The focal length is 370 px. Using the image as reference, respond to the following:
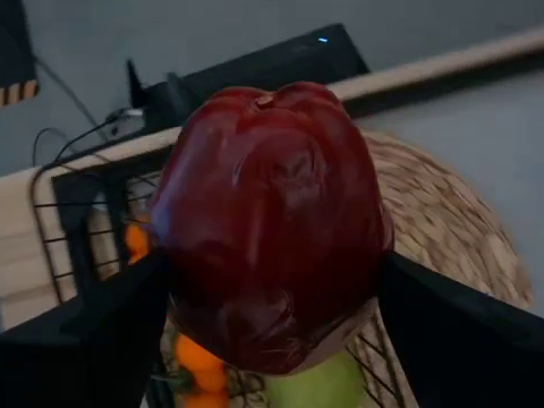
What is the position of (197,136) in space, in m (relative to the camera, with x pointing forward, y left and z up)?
(0.096, 0.020, 0.018)

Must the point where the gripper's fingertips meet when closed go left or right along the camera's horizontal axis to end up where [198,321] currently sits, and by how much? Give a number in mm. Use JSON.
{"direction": "left", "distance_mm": 22}

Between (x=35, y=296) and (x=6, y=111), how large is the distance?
47.71 inches

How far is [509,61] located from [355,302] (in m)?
0.377

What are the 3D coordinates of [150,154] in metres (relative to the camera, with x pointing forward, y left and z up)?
(0.383, 0.130, 0.053)

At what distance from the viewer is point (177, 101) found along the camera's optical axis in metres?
0.354

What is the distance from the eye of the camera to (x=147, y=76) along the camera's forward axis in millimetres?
1243

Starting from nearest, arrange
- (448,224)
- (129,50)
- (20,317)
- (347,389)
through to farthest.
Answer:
(347,389)
(448,224)
(20,317)
(129,50)

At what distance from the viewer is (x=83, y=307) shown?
66mm

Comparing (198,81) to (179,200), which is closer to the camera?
(179,200)

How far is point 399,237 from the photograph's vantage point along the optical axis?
0.372 m

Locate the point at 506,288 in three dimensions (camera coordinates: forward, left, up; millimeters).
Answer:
(364, -222, -81)

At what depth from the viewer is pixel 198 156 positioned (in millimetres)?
94

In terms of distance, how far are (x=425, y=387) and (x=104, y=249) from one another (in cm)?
37.5

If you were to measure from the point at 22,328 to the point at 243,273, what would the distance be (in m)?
0.047

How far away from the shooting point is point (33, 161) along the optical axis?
49.62 inches

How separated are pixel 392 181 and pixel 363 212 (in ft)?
0.957

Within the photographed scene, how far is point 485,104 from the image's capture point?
0.381 metres

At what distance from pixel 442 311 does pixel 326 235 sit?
0.030 metres

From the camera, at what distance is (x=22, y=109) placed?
127.0 cm

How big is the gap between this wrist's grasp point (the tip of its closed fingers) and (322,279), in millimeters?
19

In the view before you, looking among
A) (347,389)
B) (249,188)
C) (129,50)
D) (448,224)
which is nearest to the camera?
(249,188)

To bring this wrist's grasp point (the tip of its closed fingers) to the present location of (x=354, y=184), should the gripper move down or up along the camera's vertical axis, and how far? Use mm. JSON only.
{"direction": "up", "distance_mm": 25}

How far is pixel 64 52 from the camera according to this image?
126.6cm

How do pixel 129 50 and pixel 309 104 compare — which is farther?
pixel 129 50

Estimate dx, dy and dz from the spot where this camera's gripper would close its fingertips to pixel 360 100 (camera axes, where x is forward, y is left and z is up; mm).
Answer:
(267, -87, 124)

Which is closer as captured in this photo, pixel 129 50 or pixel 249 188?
pixel 249 188
